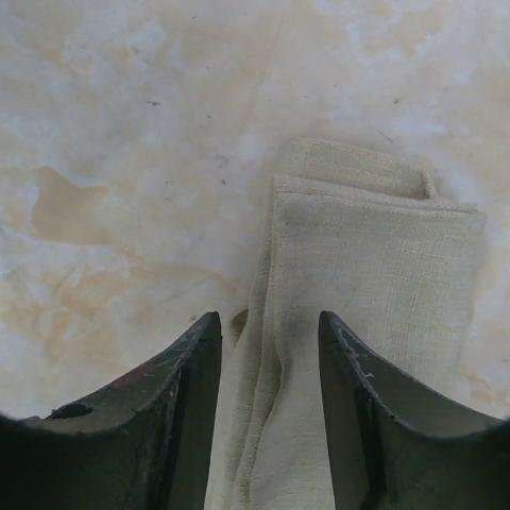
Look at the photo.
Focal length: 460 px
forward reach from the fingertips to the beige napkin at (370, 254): 2.4 centimetres.
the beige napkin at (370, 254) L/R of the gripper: Right.
